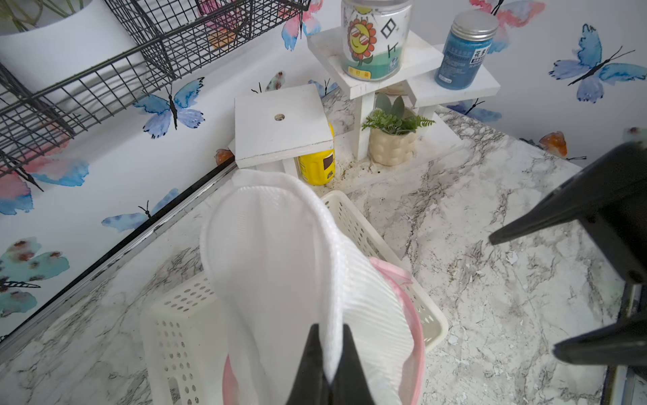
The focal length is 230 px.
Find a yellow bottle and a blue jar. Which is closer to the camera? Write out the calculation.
Yellow bottle: pixel (315, 163), depth ≈ 41.7 cm
Blue jar: pixel (475, 26), depth ≈ 33.3 cm
Compare the depths: 33.3 < 41.7
Closer: blue jar
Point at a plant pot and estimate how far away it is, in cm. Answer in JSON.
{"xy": [86, 34], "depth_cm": 18.3}
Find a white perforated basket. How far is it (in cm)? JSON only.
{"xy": [183, 322], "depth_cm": 36.2}
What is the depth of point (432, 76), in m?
0.41
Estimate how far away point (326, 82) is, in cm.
67.4
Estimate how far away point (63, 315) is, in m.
0.39
